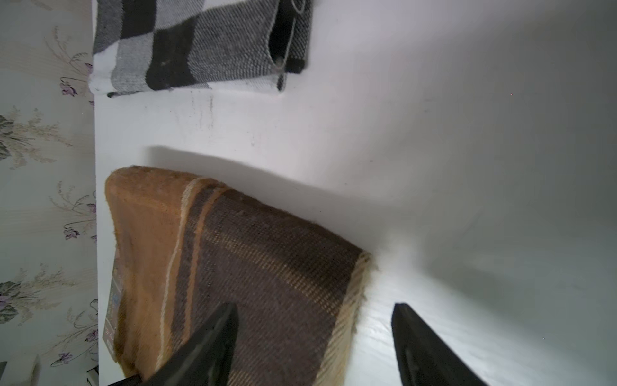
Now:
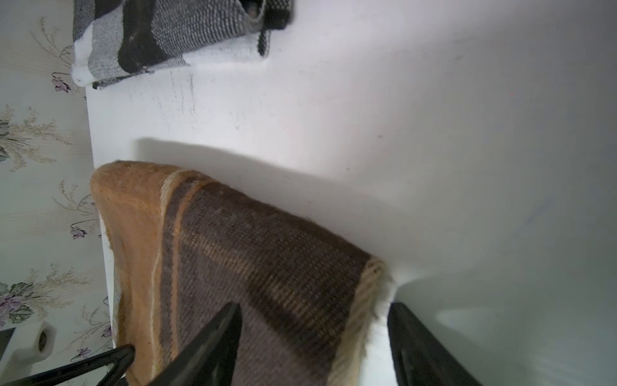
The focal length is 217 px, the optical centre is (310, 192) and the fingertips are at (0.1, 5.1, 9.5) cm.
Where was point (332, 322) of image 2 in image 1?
[333, 298]
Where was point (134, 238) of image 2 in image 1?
[145, 237]
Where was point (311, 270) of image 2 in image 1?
[318, 259]
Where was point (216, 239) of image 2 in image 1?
[238, 236]
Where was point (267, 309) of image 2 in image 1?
[280, 292]
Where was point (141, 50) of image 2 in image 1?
[173, 76]
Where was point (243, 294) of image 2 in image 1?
[259, 281]
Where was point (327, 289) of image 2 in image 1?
[330, 273]
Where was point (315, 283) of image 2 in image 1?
[320, 268]
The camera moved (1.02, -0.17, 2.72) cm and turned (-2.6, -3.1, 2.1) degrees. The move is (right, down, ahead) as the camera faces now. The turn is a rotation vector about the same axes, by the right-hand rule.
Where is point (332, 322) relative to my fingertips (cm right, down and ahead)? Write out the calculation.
Match in image 1: (333, 298)
Lens distortion: small
Corrected for the turn = (333, 298) rotated by (2.6, 3.1, -2.1) degrees = (348, 286)
Shift in y = 286 - 322 = -36 px
Pixels from centre = 286 - 192 = 94 px
Depth = (focal length * move down - pixels from centre * move ahead) / shift = (217 * (-0.17) - 94 * 2.72) / (-36) = (-36.89 - 255.68) / (-36) = -292.57 / (-36) = 8.1 cm
Right of the camera ≈ 0.8 cm
Down from the camera ≈ 4.6 cm
Offset = (right, down, depth) - fingertips = (0.8, 4.6, 8.1) - (0.1, 5.1, 9.5) = (0.7, -0.5, -1.4) cm
Would closing now pinch that exact spot? maybe
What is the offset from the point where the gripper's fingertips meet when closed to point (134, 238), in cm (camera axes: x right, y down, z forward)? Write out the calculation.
Match in image 1: (145, 237)
Lens distortion: small
Corrected for the turn = (145, 237) rotated by (2.6, 3.1, -2.1) degrees = (166, 231)
Shift in x = 166 - 134 = 32 px
Pixels from centre = 166 - 310 = -144 px
Depth = (focal length * move right - pixels from centre * move ahead) / shift = (217 * 1.02 - (-144) * 2.72) / 32 = (221.34 - (-391.68)) / 32 = 613.02 / 32 = 19.2 cm
Right of the camera ≈ -15.7 cm
Down from the camera ≈ 3.8 cm
Offset = (right, down, depth) - fingertips = (-15.7, 3.8, 19.2) - (0.1, 5.1, 9.5) = (-15.8, -1.3, 9.7) cm
Would closing now pinch that exact spot? no
